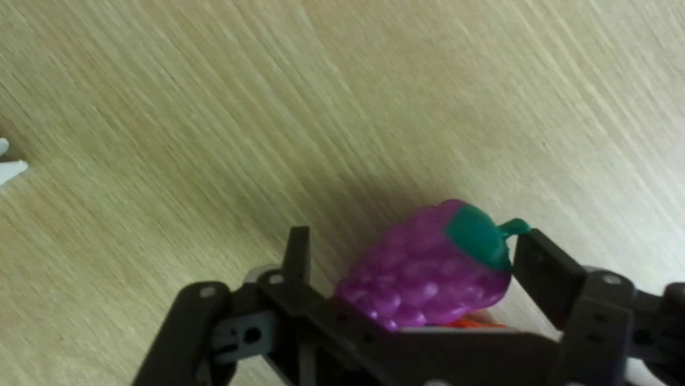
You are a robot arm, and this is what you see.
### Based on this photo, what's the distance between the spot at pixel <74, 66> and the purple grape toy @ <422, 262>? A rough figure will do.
15 cm.

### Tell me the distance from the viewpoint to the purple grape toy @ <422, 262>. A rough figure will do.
14 cm.

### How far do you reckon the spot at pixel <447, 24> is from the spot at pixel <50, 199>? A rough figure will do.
18 cm.

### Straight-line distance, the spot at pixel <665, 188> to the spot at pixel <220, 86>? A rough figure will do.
20 cm.

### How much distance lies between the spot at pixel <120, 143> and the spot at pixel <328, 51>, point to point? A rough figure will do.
9 cm.

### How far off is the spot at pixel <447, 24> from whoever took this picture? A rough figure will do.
16 cm.

